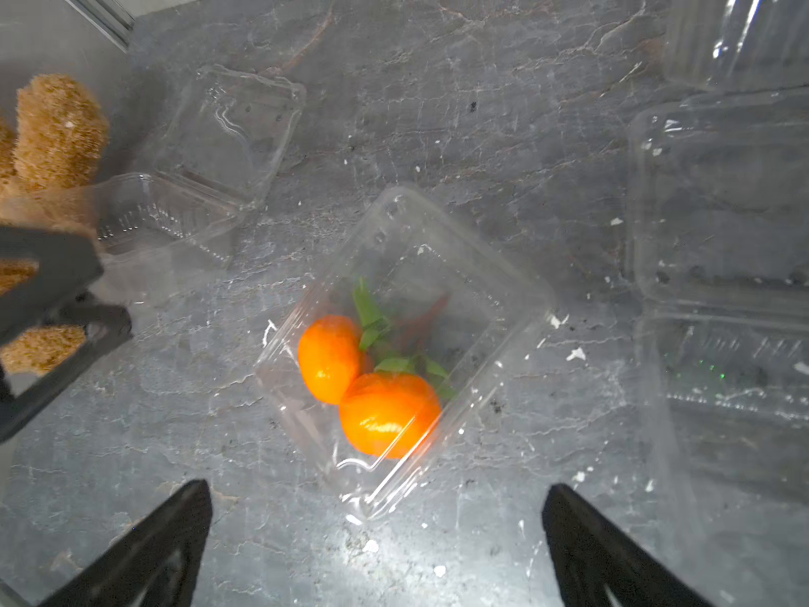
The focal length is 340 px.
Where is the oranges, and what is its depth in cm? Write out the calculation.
Position in the image: (388, 412)
Opposite edges: (359, 451), (413, 374)
Apparent size = √((413 - 359)² + (451 - 374)²) = 94 px
Physical size ≈ 5.4 cm
Distance = focal length · physical size / apparent size = 340 · 5.4 / 94 = 19.5 cm
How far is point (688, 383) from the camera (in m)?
0.207
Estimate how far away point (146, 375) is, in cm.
35.6
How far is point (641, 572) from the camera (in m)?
0.066
